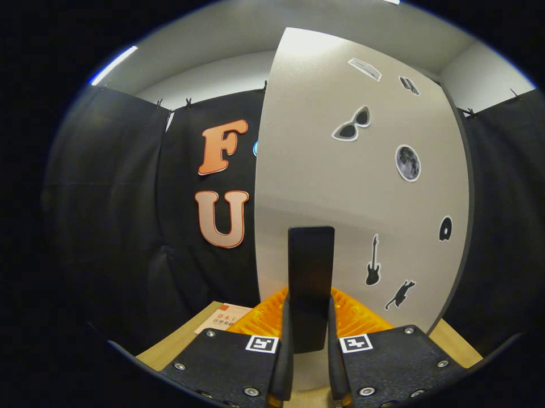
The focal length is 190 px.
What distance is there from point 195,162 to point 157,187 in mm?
289

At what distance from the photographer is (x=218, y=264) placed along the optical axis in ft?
2.71

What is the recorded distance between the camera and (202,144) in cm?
90.3

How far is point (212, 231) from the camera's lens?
32.83 inches

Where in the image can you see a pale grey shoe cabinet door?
[337,187]

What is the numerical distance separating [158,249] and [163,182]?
0.41 metres

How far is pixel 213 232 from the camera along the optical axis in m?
0.83

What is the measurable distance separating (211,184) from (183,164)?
25.8 centimetres

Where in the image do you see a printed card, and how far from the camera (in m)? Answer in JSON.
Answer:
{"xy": [223, 318], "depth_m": 0.512}

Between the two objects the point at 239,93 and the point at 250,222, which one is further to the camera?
the point at 239,93

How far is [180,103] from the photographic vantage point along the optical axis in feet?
3.44

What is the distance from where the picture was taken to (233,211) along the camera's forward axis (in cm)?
79.7

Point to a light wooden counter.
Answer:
(167, 349)

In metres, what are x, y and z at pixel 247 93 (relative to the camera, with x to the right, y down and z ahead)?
(-0.185, -0.736, 0.897)

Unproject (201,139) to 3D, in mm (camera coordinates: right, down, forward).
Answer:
(-405, -403, 914)

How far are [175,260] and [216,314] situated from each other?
1.547ft

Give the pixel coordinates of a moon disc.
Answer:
(407, 162)

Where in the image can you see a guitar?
[373,262]

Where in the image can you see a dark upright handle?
[310,277]

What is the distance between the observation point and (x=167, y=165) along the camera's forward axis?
0.93 m

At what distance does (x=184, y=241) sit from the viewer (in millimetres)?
883
